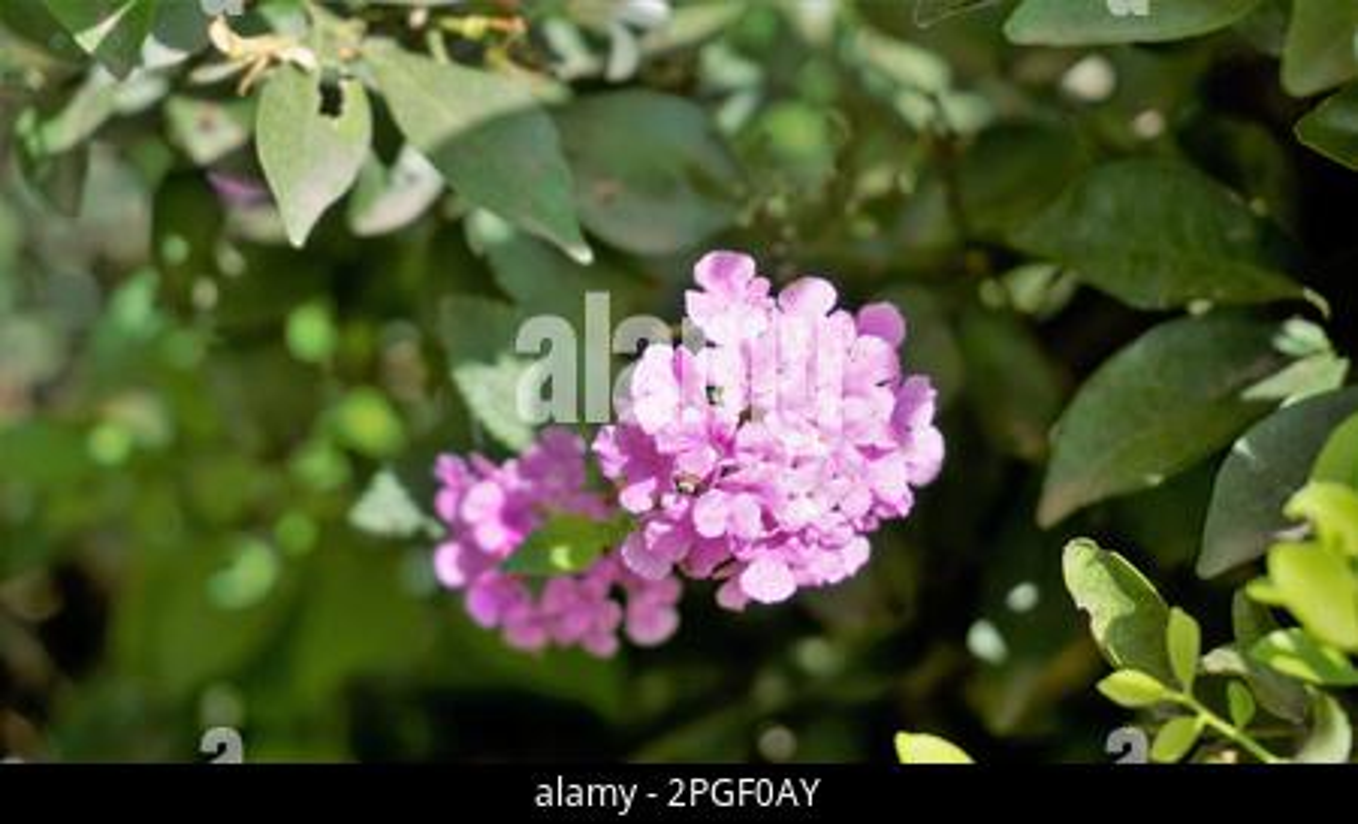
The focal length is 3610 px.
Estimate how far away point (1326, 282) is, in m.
0.476
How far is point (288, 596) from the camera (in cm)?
62.5
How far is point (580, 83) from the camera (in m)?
0.524
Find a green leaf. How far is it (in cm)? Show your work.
Position in the image: (1160, 236)
Opposite edges: (1042, 212), (1299, 288)
Apparent span = sqrt((1299 - 1042)**2 + (288 - 212)**2) = 268 px
Physical span ~ 3.5 cm
Distance from the camera = focal length * physical span / apparent span = 3610 * 3.5 / 268 = 47.1 cm
